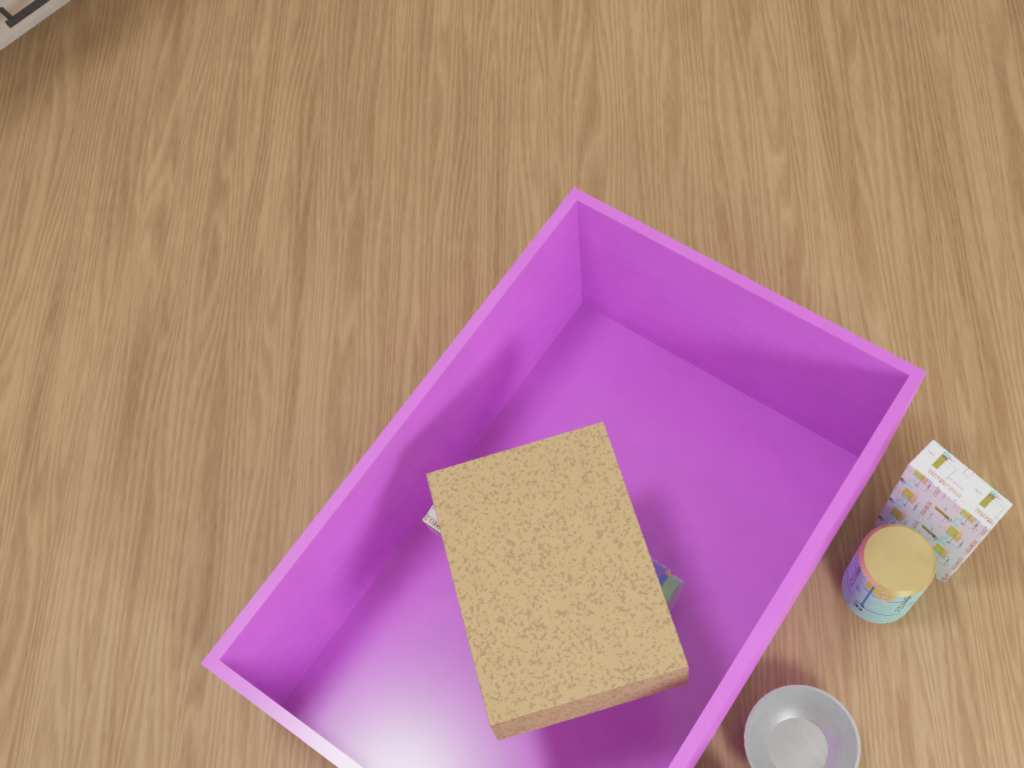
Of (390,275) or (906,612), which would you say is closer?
(906,612)

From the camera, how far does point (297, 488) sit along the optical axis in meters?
1.381

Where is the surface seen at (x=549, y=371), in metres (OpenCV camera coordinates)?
(0.044, -0.015, 1.418)

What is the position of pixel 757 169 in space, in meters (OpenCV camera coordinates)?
(0.309, -0.270, 1.523)

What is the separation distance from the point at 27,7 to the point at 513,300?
87.7 cm

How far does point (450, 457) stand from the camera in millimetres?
1331

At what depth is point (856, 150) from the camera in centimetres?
152.4

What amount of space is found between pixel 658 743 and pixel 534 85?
85.9cm

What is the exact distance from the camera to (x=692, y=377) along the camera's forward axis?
140.1 cm

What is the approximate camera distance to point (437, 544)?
133.6cm

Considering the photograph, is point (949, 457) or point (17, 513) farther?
point (17, 513)

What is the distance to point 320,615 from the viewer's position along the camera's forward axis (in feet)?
4.056

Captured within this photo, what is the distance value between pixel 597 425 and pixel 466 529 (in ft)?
0.528

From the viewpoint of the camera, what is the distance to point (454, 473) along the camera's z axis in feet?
3.790

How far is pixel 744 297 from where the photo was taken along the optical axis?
47.79 inches

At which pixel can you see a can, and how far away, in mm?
(888, 573), 1176 mm

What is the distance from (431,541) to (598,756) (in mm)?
292

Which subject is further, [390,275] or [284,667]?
[390,275]
